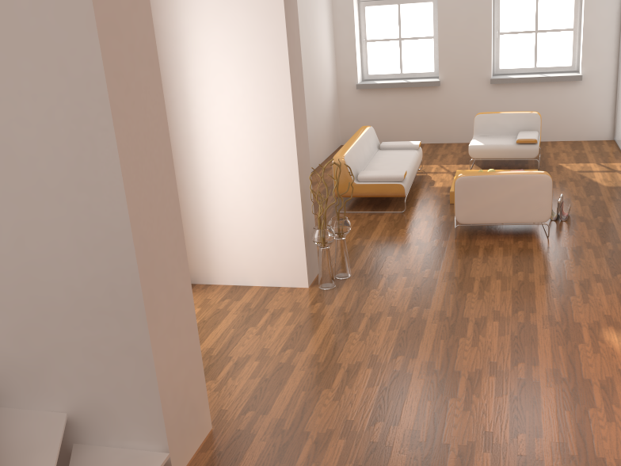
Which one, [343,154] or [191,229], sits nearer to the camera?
[191,229]

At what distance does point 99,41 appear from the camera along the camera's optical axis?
3.02 meters

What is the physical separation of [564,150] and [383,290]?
5.53m

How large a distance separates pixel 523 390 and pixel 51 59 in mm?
3210

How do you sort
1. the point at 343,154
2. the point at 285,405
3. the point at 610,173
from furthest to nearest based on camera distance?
1. the point at 610,173
2. the point at 343,154
3. the point at 285,405

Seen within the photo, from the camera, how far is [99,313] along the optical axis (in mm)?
3489

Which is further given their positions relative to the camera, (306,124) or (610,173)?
(610,173)

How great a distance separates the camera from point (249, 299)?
5939mm

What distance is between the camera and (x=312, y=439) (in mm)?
3983

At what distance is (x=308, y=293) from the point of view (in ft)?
19.6

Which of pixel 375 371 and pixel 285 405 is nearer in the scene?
pixel 285 405

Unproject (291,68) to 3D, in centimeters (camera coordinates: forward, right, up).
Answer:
(553, -15, 129)

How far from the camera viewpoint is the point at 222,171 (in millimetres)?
5940

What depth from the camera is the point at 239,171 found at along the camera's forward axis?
5.90 meters

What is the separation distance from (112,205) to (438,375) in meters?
2.39

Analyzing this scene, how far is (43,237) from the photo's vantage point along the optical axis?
3.43 meters

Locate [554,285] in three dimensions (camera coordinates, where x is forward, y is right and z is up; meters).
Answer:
(5.71, 2.00, -0.43)

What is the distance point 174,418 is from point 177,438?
13cm

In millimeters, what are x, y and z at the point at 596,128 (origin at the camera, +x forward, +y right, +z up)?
(10601, 4354, 1588)

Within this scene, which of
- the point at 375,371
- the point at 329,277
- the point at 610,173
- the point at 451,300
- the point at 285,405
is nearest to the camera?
the point at 285,405

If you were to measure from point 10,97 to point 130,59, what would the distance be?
561 mm

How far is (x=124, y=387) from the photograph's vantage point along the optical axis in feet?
11.8

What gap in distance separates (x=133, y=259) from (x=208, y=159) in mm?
2710
